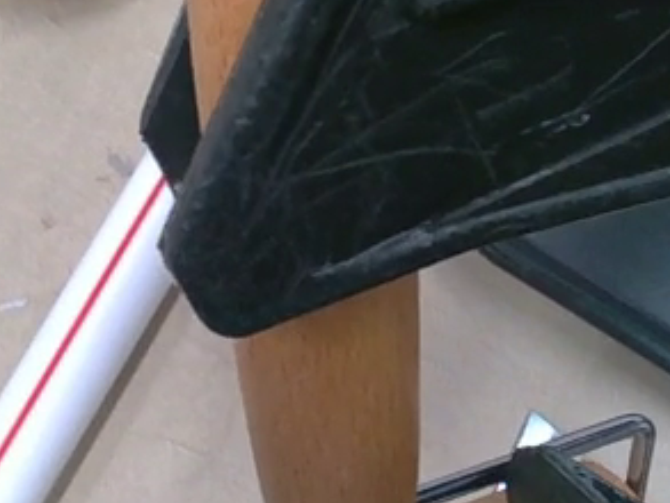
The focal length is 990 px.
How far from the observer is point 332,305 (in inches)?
3.60

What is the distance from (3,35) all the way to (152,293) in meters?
0.106

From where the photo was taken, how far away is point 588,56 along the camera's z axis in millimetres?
85

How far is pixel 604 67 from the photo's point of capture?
0.086 m

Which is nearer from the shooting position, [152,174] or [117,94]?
[152,174]

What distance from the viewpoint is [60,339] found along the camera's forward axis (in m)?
0.258

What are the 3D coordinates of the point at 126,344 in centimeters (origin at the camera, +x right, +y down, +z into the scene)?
(-5.7, 2.5, 26.7)

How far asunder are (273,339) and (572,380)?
0.626 feet

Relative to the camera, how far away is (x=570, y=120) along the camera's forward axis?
0.088 metres

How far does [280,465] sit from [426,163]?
1.68 inches

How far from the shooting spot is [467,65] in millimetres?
84

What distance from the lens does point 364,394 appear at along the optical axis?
10.7 cm

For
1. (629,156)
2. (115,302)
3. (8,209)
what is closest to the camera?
(629,156)

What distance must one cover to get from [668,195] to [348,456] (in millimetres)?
45

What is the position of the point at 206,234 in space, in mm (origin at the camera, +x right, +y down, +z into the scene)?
(-12, -1, 88)

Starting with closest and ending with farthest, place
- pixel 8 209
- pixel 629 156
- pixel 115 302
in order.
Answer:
pixel 629 156, pixel 115 302, pixel 8 209

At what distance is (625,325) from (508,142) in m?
0.194

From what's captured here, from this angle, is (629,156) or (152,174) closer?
(629,156)

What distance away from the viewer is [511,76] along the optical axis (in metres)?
0.085

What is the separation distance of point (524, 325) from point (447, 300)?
2.3 cm

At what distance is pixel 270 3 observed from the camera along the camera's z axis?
0.267ft

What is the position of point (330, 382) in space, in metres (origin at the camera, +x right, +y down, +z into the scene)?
(-0.001, 0.014, 0.104)
